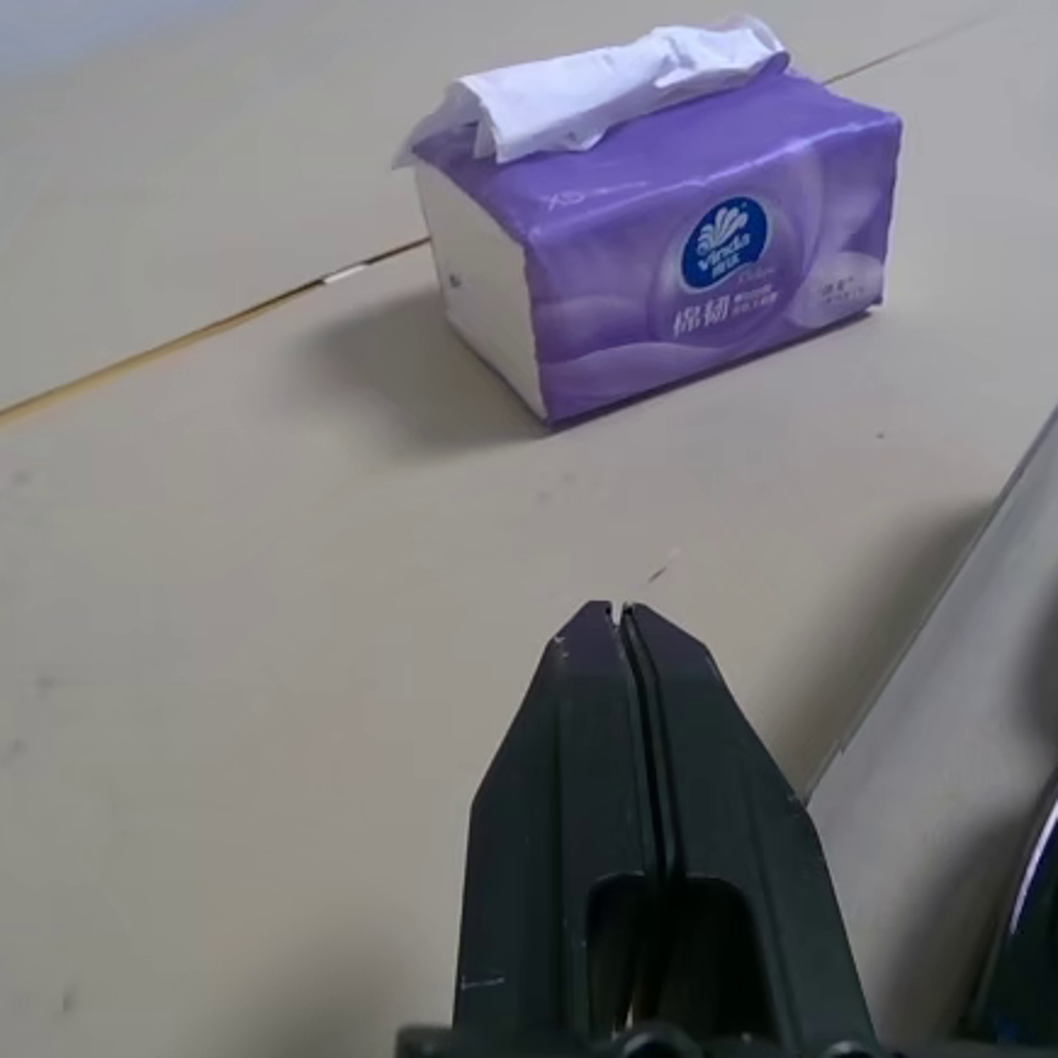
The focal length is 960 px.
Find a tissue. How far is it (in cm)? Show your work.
Position in the image: (640, 261)
Edges: (649, 113), (705, 370)
Span in pixels = √((705 - 649)² + (370 - 113)²) = 263 px
True span ≈ 7.5 cm
Depth = focal length × true span / span in pixels = 960 × 7.5 / 263 = 27.4 cm
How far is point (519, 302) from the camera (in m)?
0.262
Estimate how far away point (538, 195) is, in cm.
25.2
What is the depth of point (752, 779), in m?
0.092
